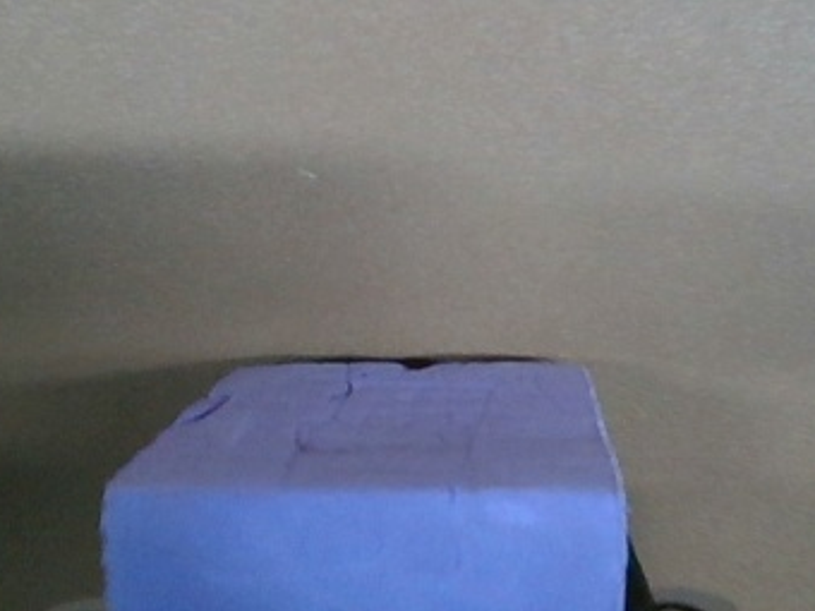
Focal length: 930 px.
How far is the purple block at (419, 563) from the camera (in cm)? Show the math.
Real span ≈ 5.9 cm
Edge pixels: (106, 563), (624, 563)
Span in the image = 624 - 106 = 518 px
Depth = focal length * real span / span in the image = 930 * 5.9 / 518 = 10.6 cm
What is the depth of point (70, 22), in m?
0.165
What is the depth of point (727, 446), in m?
0.172
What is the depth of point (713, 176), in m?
0.166
